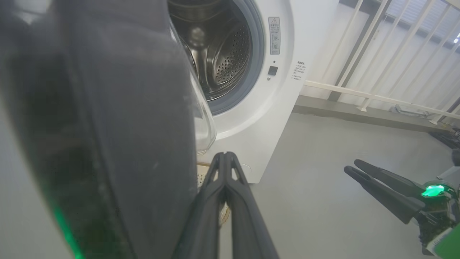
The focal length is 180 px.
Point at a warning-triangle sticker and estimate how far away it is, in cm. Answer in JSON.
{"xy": [274, 35], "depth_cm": 41.2}
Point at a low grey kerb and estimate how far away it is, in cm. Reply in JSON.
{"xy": [359, 116], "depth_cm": 136.9}
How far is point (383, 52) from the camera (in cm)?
120.8
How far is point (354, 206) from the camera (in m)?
0.724
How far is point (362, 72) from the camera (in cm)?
132.1
